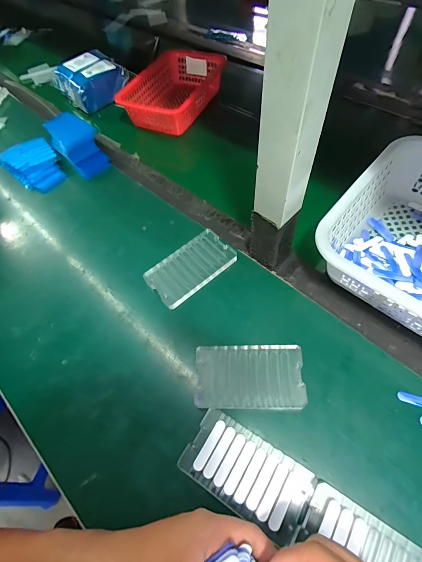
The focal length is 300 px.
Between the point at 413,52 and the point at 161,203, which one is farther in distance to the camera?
the point at 413,52

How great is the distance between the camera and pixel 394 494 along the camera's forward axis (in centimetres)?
28.3

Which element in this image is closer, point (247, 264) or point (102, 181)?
point (247, 264)

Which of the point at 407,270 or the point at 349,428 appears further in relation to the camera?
the point at 407,270

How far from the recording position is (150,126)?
2.030ft

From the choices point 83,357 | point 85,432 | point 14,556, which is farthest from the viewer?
point 83,357

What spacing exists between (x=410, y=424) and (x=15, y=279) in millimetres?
548

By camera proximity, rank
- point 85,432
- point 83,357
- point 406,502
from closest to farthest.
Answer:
1. point 406,502
2. point 85,432
3. point 83,357

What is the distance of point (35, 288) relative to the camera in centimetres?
44.0

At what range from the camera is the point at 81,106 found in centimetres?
67.1

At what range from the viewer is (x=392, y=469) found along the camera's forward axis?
0.960 ft

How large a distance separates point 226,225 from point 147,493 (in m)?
0.357

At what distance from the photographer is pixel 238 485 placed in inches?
11.38

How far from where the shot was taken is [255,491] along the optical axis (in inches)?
11.23

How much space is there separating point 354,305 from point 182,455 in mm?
271

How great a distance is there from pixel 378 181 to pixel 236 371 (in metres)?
0.327

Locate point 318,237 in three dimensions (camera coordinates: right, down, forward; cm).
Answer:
(12.7, -5.1, 35.1)

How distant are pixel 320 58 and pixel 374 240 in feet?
0.955

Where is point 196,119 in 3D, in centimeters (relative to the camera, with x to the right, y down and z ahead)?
(-3.2, -35.0, 64.6)

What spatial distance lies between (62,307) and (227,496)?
311 mm

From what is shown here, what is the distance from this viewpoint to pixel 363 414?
1.042 ft

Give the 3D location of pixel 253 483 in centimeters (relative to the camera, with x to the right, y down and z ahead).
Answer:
(4.1, 19.6, 28.9)

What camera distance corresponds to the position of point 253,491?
0.285 meters
